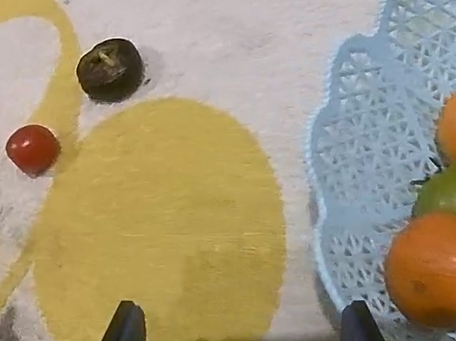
Is the width of the dark fruit at column 110, row 71 too great for fingers that open to 9 cm?
Options: No | Yes
No
Which horizontal direction in the frame leads the dark fruit at column 110, row 71 to the tomato at column 33, row 150?
Options: right | left
left
To place the dark fruit at column 110, row 71 at the tomato at column 33, row 150, would a person move it down or up in the picture?
Options: up | down
down
